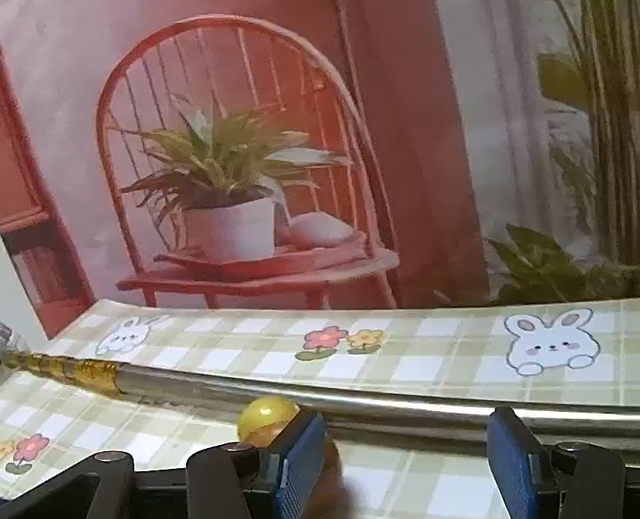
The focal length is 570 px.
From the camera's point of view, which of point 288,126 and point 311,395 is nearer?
point 311,395

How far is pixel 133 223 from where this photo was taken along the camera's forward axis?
0.850m

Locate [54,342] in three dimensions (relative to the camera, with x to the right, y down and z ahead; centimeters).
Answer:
(-35.1, 10.3, 69.4)

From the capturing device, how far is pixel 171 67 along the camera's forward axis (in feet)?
2.315

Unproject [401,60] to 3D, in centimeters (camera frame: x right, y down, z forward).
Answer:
(8.5, -22.1, 60.9)

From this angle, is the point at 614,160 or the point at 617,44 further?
the point at 614,160

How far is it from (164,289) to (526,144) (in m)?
0.579

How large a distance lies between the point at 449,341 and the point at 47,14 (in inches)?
28.40

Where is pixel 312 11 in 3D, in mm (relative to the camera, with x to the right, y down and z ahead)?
(-16, -281, 614)

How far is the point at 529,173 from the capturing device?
0.615m

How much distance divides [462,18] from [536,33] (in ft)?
0.266

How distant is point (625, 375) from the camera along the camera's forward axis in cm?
35.2

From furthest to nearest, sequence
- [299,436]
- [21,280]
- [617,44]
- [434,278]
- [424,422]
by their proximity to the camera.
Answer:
[21,280]
[434,278]
[617,44]
[424,422]
[299,436]

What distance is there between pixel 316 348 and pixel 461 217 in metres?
0.271

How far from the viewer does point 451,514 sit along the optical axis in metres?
0.300

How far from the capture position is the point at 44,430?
50.3 centimetres

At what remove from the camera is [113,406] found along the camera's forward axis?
20.11 inches

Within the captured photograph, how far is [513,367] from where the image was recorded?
15.89 inches

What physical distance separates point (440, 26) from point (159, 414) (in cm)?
47.7

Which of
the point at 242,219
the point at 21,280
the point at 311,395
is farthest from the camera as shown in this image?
the point at 21,280

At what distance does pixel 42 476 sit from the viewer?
437 mm

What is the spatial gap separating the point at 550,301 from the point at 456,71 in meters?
0.302

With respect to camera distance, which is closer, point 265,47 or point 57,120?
point 265,47
